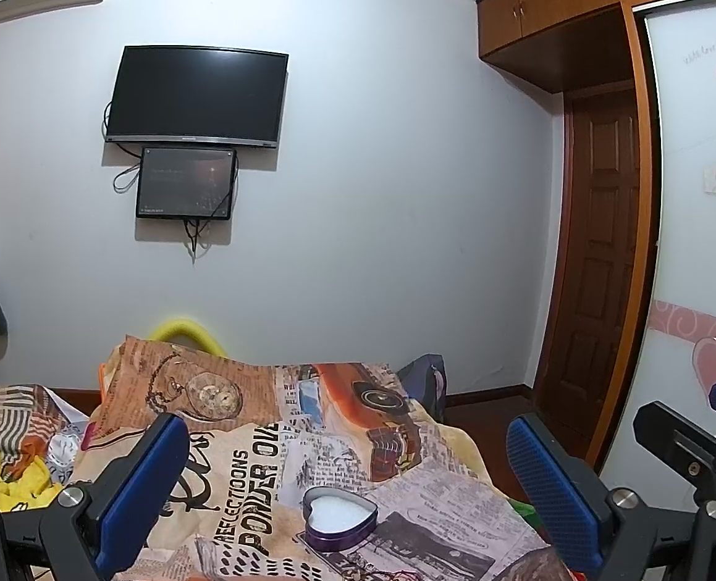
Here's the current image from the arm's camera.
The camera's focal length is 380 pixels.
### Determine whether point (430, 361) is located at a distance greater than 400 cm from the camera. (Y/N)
N

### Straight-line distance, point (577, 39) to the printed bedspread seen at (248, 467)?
204 cm

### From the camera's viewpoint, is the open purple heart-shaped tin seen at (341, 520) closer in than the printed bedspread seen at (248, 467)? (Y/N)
Y

